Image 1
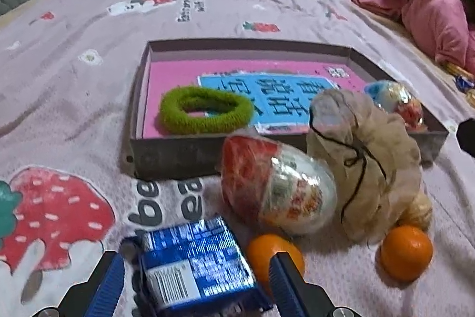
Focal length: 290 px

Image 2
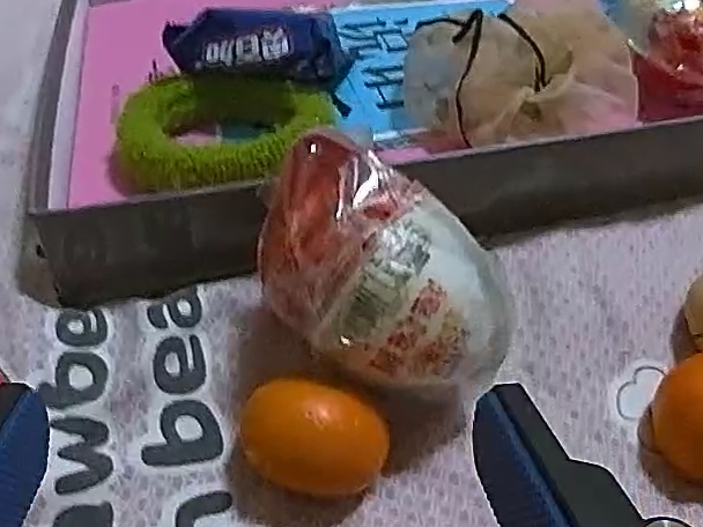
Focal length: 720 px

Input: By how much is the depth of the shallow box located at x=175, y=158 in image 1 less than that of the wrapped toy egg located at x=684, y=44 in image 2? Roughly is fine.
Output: 4cm
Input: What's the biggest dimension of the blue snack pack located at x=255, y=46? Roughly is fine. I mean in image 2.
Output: 7cm
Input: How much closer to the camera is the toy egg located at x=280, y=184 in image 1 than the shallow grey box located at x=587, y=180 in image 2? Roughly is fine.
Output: 7cm
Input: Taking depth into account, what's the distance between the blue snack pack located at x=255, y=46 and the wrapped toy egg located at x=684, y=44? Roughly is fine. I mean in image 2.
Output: 17cm
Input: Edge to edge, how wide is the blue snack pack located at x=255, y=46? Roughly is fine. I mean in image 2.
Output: 3cm
